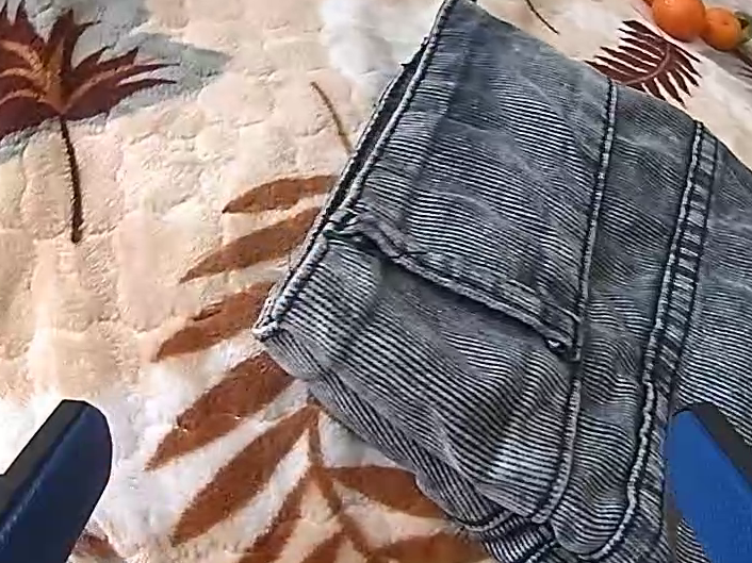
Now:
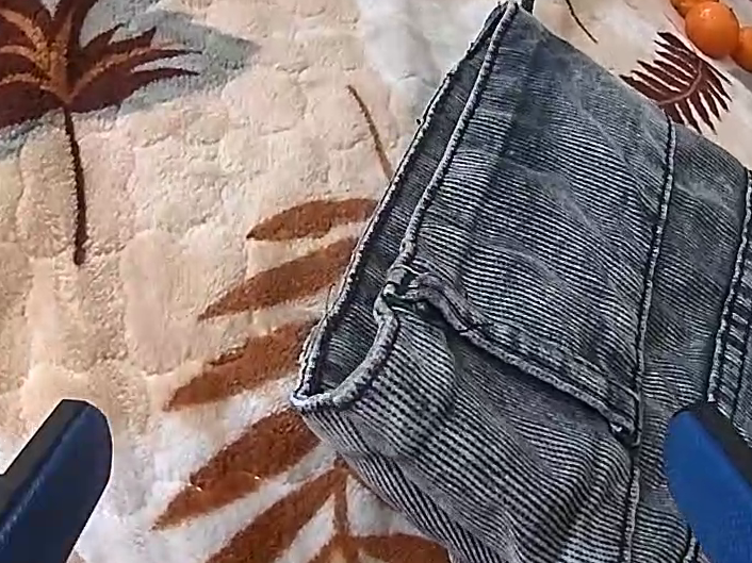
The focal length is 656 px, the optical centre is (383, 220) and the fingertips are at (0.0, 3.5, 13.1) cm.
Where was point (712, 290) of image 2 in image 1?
[658, 229]
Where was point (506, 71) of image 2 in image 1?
[449, 49]
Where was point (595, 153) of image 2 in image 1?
[535, 111]
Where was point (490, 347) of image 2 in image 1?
[423, 272]
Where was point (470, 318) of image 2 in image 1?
[404, 248]
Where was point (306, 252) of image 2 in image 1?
[275, 221]
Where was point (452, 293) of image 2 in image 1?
[388, 228]
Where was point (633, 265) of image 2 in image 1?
[575, 206]
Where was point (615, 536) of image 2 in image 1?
[553, 440]
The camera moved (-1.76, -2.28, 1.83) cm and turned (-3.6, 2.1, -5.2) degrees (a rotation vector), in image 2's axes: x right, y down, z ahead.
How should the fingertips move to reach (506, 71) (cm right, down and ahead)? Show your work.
Same point in image 1: (449, 49)
Lens distortion: small
Corrected for the turn = (449, 49) rotated by (3.6, -2.1, 5.2) degrees = (443, 11)
Shift in x = 443 - 506 = -63 px
Pixels from centre = 443 - 383 = 60 px
Depth = (focal length * move right - pixels from centre * move ahead) / shift = (656 * (-1.76) - 60 * 1.83) / (-63) = (-1154.56 - 109.8) / (-63) = -1264.36 / (-63) = 20.1 cm
Right of the camera ~ 3.9 cm
Down from the camera ~ -4.7 cm
From the fingertips = (right, down, depth) - fingertips = (3.9, -4.7, 20.1) - (0.0, 3.5, 13.1) = (3.9, -8.2, 7.0) cm
Between the fingers? no
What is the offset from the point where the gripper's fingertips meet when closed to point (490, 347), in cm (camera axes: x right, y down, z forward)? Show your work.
Same point in image 1: (423, 272)
Lens distortion: small
Corrected for the turn = (423, 272) rotated by (3.6, -2.1, 5.2) degrees = (396, 233)
Shift in y = 233 - 347 = -114 px
Pixels from centre = 233 - 220 = 13 px
Depth = (focal length * move down - pixels from centre * move ahead) / shift = (656 * (-2.28) - 13 * 1.83) / (-114) = (-1495.68 - 23.79) / (-114) = -1519.47 / (-114) = 13.3 cm
Right of the camera = (x - centre x) * depth / focal length = (490 - 383) * 13.3 / 656 = 2.2 cm
Down from the camera = (y - centre y) * depth / focal length = (347 - 220) * 13.3 / 656 = 2.6 cm
From the fingertips = (right, down, depth) - fingertips = (2.2, 2.6, 13.3) - (0.0, 3.5, 13.1) = (2.2, -0.9, 0.2) cm
Between the fingers? maybe
